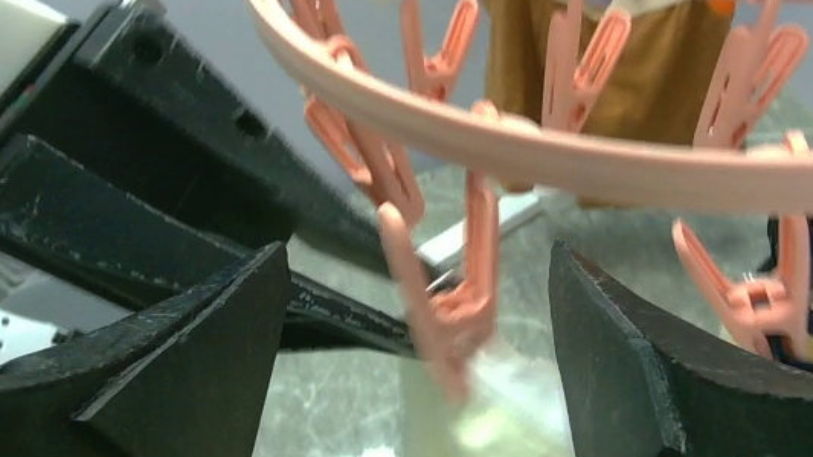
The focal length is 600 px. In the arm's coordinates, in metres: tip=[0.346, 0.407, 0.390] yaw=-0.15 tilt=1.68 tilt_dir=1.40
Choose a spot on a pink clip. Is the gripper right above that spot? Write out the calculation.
Pink clip: pixel (459, 302)
Spot straight below the gripper: (418, 265)
Offset right in the image ~ 0.005 m
Offset up in the image ~ 0.007 m (measured parallel to the ground, though from here the point appears below the landing spot)
Image right, in the arm's axes = (cos(yaw), sin(yaw)) = (cos(-0.15), sin(-0.15)) = (0.989, -0.149)
Image up, in the arm's axes = (-sin(yaw), cos(yaw)) = (0.149, 0.989)
Move = offset right * image right + offset up * image up = 0.005 * (0.989, -0.149) + 0.007 * (0.149, 0.989) = (0.006, 0.006) m
New position = tip + move = (0.346, 0.407) + (0.006, 0.006) = (0.352, 0.413) m
Length of the move = sqrt(0.006**2 + 0.006**2) = 0.008 m
Lined up (within 0.02 m)? 0.008 < 0.02, so yes
